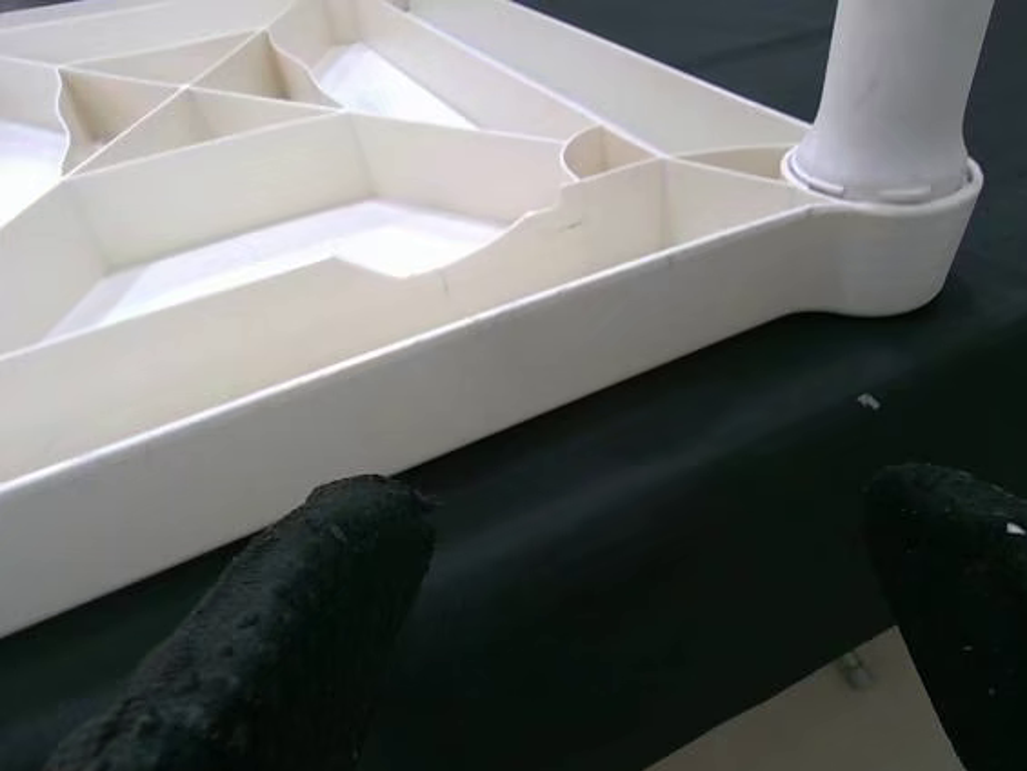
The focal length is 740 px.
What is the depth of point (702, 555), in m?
0.195
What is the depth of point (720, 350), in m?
0.215
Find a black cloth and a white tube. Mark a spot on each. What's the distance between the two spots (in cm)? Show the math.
Black cloth: pixel (651, 562), depth: about 18.8 cm
White tube: pixel (882, 144), depth: about 19.8 cm
Gap across the image: about 12.7 cm
Depth gap = 19.8 - 18.8 = 1.0 cm
Straight-line distance = sqrt(gap across the image^2 + depth gap^2) = sqrt(12.7^2 + 1.0^2) = 12.7 cm
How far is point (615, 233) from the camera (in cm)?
22.7
